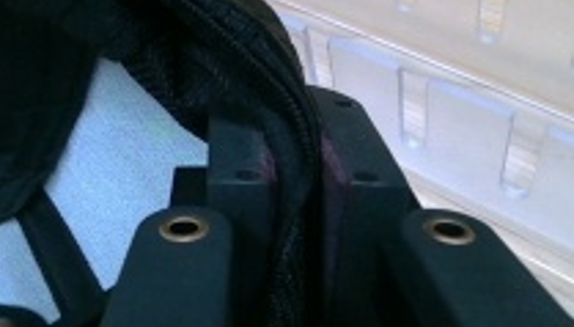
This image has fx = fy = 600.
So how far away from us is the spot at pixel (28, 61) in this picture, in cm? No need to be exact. 15 centimeters
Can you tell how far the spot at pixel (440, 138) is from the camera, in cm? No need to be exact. 22 centimeters
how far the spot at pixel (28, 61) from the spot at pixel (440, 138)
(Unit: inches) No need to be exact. 6 inches
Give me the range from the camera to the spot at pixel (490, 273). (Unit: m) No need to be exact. 0.07 meters
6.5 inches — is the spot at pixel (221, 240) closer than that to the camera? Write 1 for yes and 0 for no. 1
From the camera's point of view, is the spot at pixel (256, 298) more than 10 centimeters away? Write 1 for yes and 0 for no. 0
